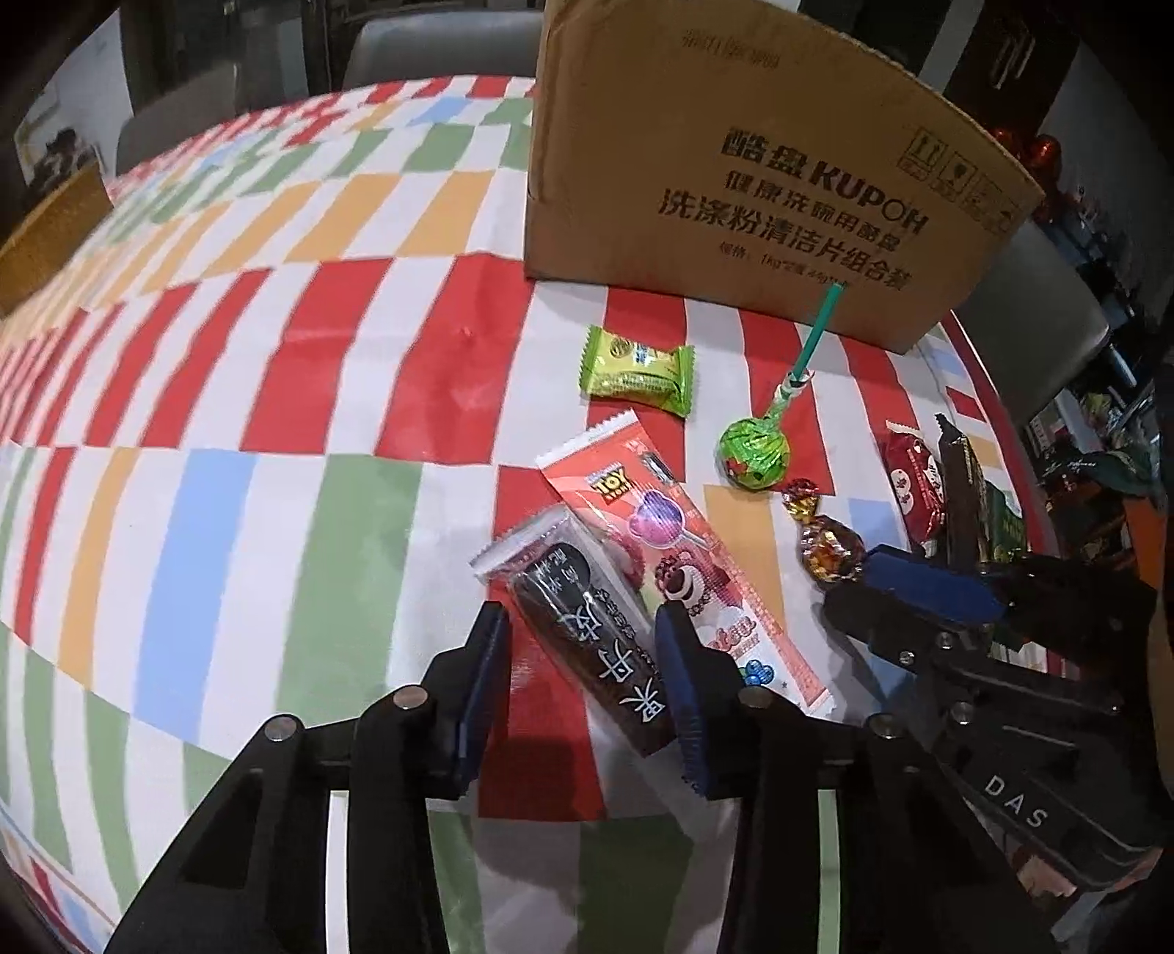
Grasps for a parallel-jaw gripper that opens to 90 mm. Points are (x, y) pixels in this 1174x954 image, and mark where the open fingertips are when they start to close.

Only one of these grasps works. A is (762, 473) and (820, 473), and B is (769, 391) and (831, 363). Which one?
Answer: B

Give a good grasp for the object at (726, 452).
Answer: [[765, 352], [821, 391]]

